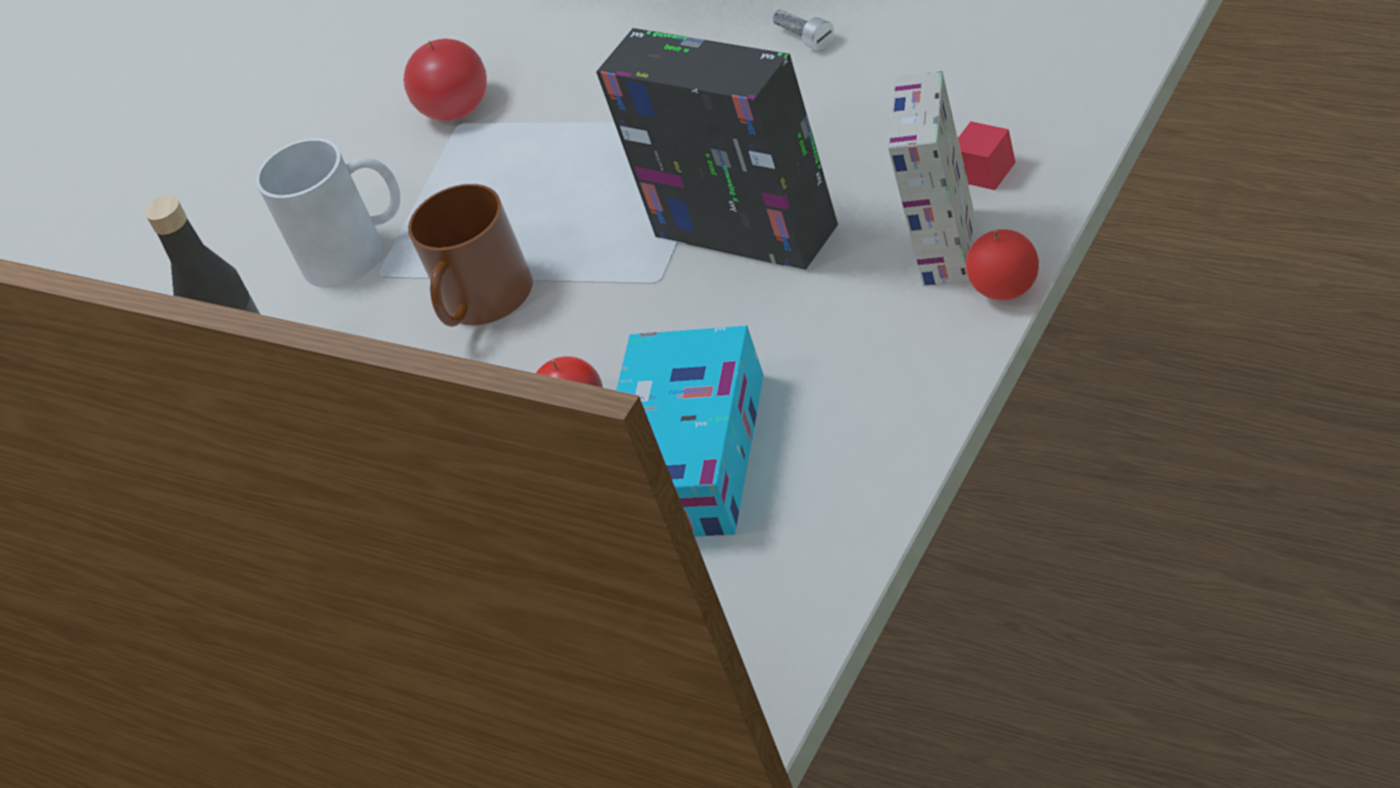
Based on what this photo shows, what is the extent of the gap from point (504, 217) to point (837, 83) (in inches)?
14.39

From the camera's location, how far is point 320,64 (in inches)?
94.25

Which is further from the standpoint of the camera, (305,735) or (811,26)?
(811,26)

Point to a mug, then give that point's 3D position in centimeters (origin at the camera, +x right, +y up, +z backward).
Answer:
(474, 266), at (-19.7, 11.2, -198.6)

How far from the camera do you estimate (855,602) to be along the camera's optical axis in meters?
1.71

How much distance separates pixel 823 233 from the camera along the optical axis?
198.5 cm

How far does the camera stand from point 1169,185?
329.0cm

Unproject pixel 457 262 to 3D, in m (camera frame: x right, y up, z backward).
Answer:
(-0.212, 0.115, -1.980)

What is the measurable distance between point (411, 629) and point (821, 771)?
116.1cm

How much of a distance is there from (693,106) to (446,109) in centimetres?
41.4

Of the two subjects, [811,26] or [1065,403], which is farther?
[1065,403]

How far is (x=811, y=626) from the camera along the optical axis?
5.579 ft

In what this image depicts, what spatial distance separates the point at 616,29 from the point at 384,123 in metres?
0.25

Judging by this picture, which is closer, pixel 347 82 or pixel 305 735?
pixel 305 735

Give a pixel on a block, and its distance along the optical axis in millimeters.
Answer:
[986, 154], 1963 millimeters

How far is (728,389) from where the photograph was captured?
181.1 cm

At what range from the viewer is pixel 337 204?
207.3cm

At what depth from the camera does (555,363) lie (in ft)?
6.16

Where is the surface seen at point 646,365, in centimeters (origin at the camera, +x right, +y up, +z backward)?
(-4.4, 2.3, -185.4)
